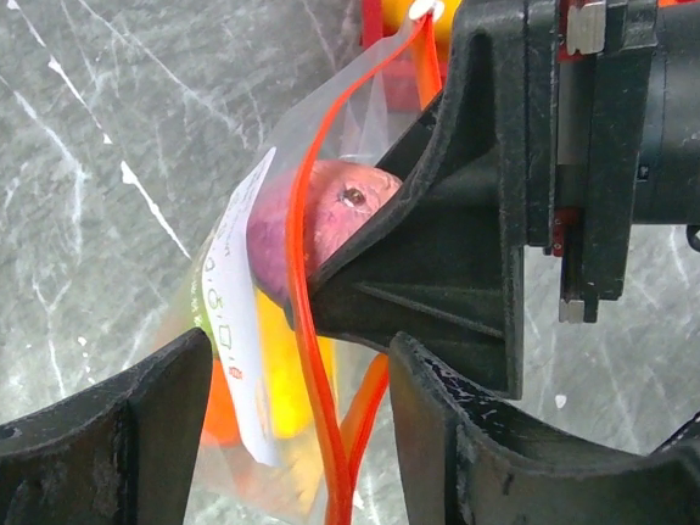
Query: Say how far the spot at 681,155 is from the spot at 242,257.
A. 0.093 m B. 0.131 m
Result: B
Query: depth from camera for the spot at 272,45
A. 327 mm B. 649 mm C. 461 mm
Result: C
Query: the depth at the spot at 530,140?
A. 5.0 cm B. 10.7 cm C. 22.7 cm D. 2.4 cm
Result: B
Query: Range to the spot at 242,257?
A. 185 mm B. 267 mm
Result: A
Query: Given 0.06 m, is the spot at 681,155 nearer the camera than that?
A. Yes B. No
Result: B
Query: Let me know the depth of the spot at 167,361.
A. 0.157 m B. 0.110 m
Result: B
